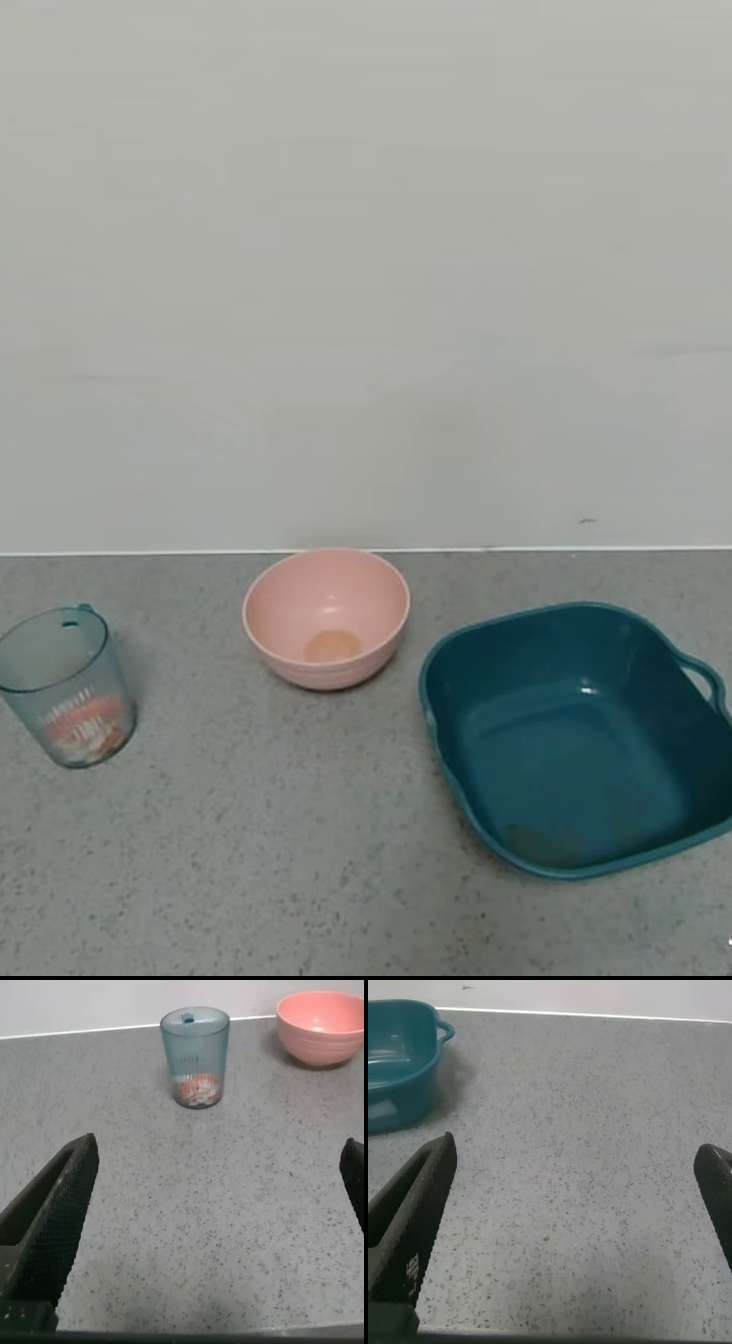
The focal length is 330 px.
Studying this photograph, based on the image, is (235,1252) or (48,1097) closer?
(235,1252)

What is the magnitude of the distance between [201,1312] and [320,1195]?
6.71 inches

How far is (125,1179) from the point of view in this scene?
14.59 inches

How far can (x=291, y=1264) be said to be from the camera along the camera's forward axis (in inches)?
11.31

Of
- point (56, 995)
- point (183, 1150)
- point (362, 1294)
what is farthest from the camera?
point (56, 995)

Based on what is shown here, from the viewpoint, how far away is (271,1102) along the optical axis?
1.468 ft

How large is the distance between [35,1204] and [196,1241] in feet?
0.773

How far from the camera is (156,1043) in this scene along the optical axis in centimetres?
59.2

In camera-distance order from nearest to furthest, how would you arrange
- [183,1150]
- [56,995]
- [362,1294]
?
[362,1294] → [183,1150] → [56,995]

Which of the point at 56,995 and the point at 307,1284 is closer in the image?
the point at 307,1284

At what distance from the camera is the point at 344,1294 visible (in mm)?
266

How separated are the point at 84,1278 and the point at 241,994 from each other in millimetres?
561

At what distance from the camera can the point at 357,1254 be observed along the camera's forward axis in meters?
0.289

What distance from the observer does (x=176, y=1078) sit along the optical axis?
1.382ft

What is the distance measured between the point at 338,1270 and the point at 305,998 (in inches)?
17.19

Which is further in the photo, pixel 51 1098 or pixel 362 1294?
pixel 51 1098

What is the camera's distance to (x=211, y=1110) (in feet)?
1.457

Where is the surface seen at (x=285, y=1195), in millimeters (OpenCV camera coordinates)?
(109, 35, 339)

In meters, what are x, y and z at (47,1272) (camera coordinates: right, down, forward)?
(-0.034, 0.028, 0.083)

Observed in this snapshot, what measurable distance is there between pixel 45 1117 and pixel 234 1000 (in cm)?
40.9

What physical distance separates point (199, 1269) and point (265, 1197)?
104 millimetres

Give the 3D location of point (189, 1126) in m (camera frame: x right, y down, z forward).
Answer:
(0.010, -0.047, 0.427)

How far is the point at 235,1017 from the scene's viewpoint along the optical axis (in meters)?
0.638
